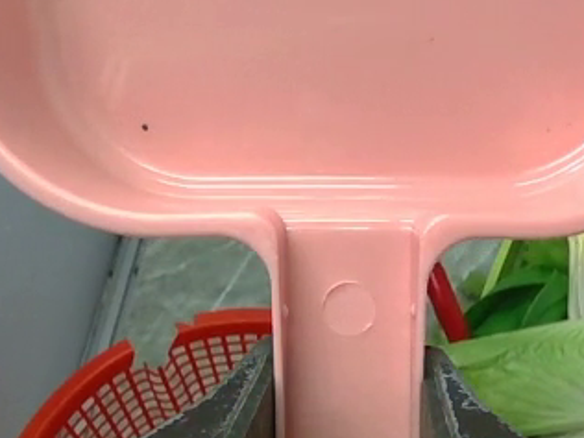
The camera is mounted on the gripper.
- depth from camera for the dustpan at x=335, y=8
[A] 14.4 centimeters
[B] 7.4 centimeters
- [A] 14.4 centimeters
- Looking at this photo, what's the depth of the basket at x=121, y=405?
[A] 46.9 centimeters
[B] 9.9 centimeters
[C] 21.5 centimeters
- [A] 46.9 centimeters
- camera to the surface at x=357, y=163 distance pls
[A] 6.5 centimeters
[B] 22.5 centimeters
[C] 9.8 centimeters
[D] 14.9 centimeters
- [D] 14.9 centimeters
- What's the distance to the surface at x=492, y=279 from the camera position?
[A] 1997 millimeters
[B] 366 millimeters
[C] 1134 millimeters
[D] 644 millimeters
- [D] 644 millimeters
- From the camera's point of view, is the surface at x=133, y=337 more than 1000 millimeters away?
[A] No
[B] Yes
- [A] No
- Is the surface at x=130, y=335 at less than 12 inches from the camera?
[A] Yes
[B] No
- [B] No
